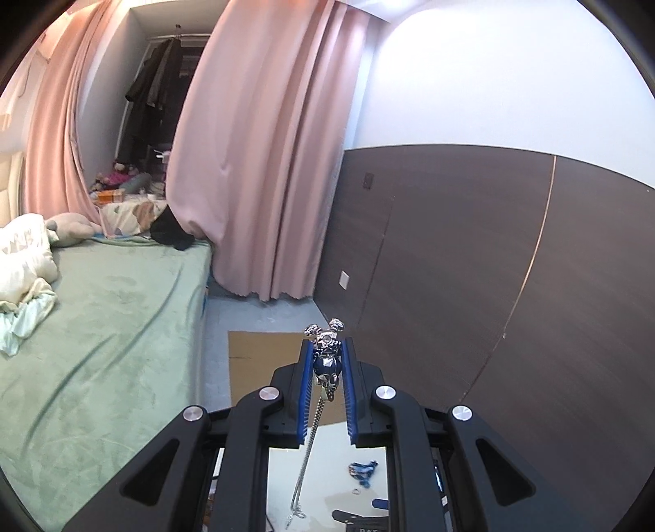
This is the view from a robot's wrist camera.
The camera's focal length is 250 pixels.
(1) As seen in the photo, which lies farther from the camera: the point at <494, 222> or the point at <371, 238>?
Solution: the point at <371, 238>
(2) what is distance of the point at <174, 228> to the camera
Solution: approx. 1247 mm
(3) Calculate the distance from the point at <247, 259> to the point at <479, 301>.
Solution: approx. 1404 mm
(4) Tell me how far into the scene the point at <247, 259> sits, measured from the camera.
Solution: approx. 1640 mm
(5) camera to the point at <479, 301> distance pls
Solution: approx. 703 mm
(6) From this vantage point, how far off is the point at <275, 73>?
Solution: approx. 1170 mm
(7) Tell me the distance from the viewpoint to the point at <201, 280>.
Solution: approx. 1042 mm
